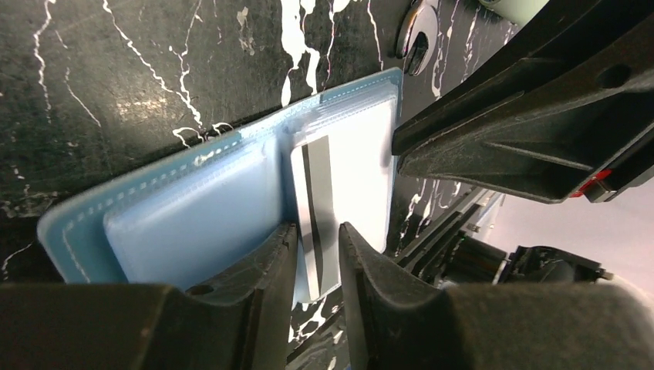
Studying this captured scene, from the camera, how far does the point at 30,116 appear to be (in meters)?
0.070

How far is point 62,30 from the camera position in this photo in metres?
0.069

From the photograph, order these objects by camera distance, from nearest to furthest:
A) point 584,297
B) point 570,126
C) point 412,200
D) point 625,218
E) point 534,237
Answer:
point 584,297, point 570,126, point 412,200, point 625,218, point 534,237

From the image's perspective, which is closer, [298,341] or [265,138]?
[265,138]

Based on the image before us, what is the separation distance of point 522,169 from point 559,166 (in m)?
0.016

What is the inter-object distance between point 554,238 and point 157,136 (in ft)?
2.302

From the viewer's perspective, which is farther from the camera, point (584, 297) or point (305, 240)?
point (305, 240)

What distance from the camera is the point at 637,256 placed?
528 mm

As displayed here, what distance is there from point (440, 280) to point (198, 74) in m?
0.392

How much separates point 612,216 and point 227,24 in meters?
0.673

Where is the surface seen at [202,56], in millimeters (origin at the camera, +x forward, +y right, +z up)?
(94, -34, 37)

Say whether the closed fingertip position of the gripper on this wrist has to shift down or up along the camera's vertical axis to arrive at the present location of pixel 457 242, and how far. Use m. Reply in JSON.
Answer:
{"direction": "down", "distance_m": 0.048}

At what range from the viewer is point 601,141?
13.6 centimetres

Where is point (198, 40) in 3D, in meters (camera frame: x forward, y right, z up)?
(0.092, -0.034, 0.041)

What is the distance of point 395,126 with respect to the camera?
0.521ft

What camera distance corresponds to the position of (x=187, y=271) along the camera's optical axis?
10.4 cm

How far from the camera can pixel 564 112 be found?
0.133 meters

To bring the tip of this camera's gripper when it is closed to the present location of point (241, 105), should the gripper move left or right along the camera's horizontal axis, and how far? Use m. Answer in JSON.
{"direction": "left", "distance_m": 0.024}

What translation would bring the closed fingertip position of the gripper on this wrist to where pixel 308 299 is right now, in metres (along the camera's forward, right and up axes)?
(0.011, -0.004, -0.036)

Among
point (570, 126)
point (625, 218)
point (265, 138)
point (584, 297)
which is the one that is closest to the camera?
point (584, 297)

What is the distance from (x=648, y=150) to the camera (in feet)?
0.460

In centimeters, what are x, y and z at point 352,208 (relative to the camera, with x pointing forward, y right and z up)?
(15.4, 1.5, -0.9)

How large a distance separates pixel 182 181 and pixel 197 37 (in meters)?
0.040

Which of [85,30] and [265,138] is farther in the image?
[265,138]

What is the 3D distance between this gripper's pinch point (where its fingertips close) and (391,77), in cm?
8.9

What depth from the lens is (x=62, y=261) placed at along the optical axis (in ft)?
0.259

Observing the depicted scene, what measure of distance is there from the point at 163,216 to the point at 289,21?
0.076m
